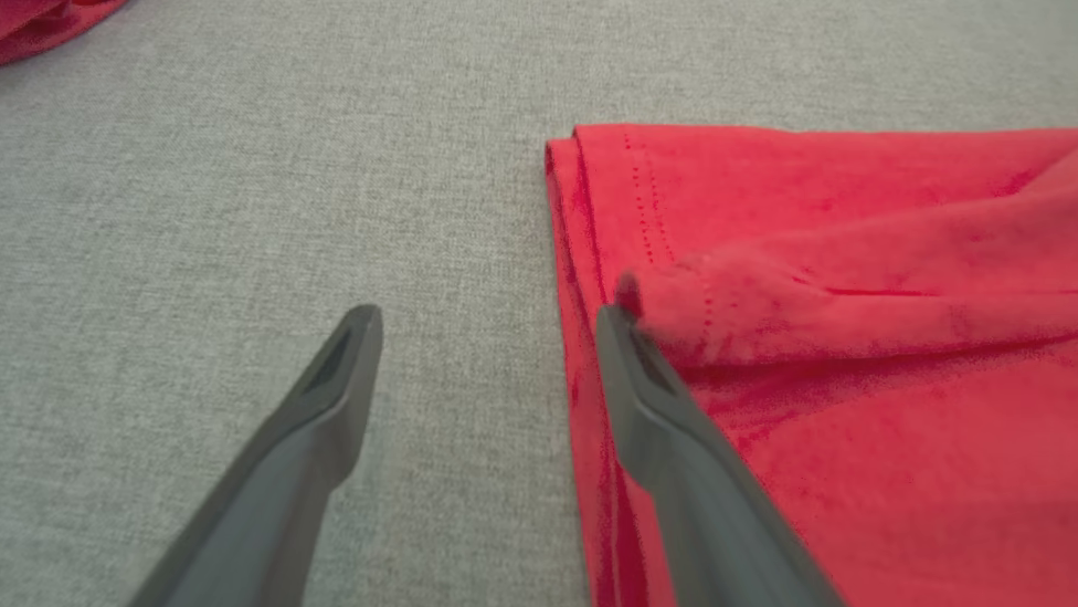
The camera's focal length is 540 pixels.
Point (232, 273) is 0.0 cm above the tabletop.
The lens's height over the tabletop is 11.7 cm.
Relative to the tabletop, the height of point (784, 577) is 5.2 cm.
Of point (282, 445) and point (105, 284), point (105, 284) is lower.
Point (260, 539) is 4.7 cm above the tabletop.
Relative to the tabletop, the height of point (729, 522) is 4.8 cm.
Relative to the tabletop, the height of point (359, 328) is 3.2 cm.
